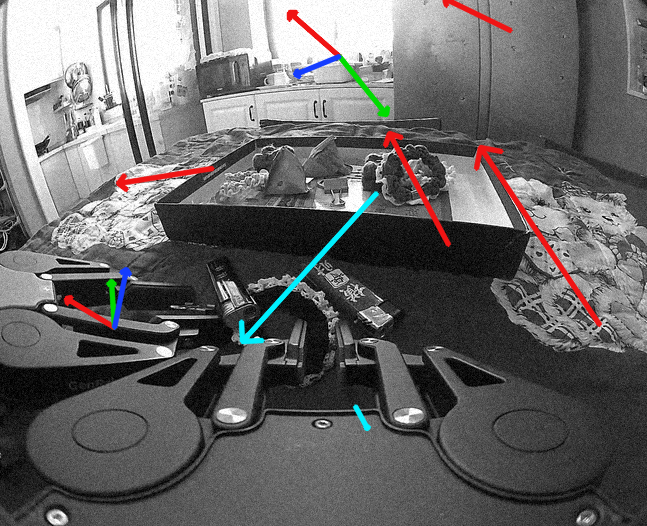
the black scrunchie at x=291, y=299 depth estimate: 15.8cm
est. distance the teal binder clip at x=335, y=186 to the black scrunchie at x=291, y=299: 18.7cm
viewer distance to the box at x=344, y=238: 21.6cm
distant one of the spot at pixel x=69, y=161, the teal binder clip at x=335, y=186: the spot at pixel x=69, y=161
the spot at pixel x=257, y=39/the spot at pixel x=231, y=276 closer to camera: the spot at pixel x=231, y=276
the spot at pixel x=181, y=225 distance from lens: 26.0cm
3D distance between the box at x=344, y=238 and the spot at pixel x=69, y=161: 386.7cm
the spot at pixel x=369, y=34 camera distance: 166.4cm
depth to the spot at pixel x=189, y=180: 30.4cm
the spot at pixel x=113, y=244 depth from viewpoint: 28.4cm
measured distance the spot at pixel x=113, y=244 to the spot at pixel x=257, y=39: 227.3cm
